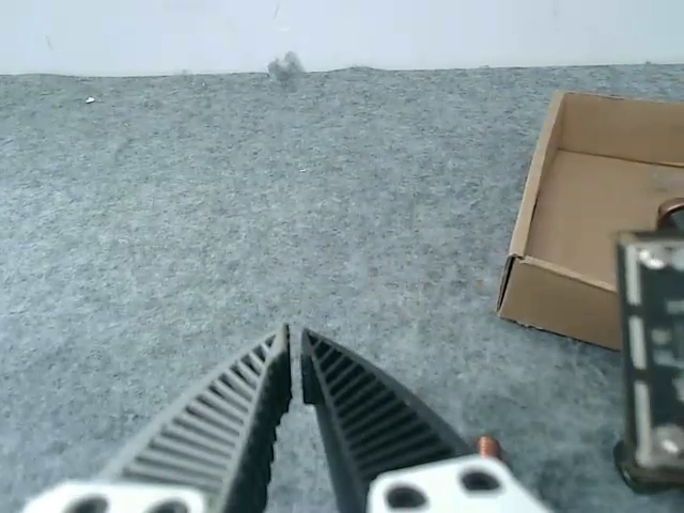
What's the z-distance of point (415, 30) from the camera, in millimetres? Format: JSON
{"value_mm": 391}
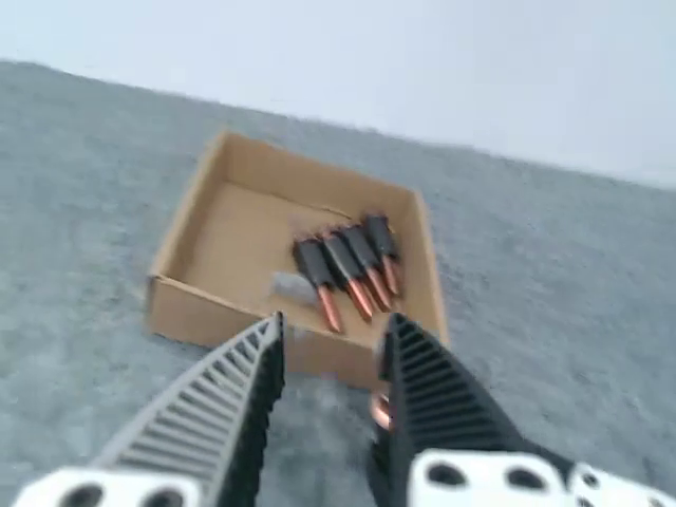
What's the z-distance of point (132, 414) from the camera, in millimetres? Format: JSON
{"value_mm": 202}
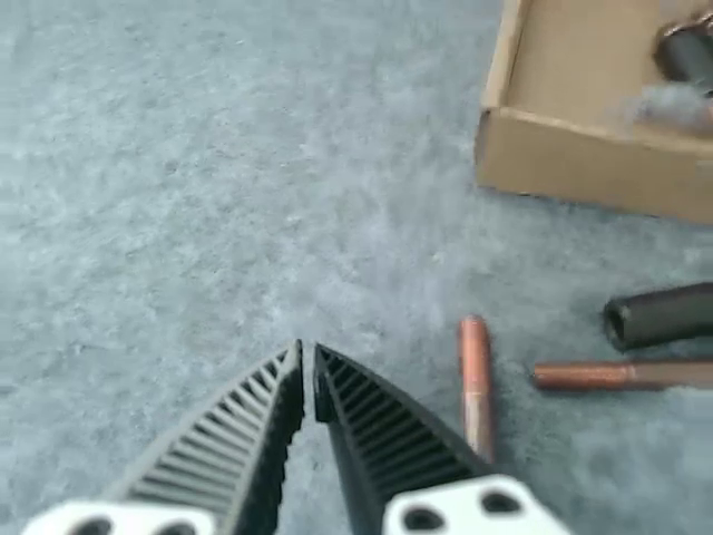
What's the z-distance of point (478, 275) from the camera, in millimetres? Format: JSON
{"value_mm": 184}
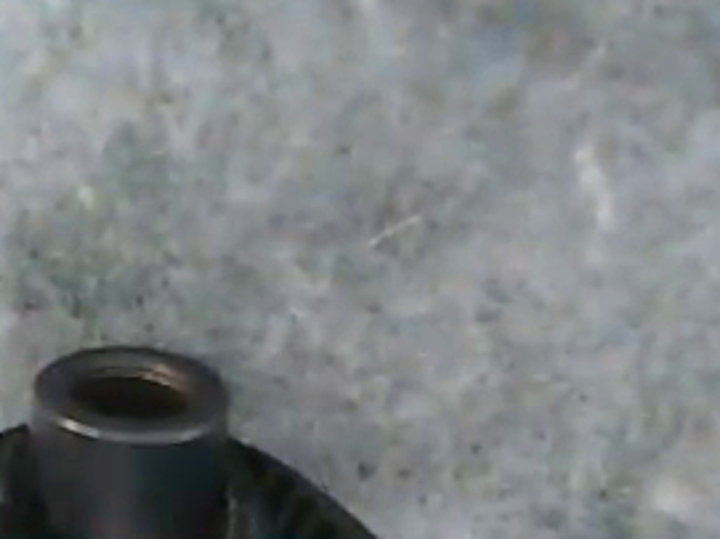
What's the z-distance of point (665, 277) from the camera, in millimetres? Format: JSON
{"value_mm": 118}
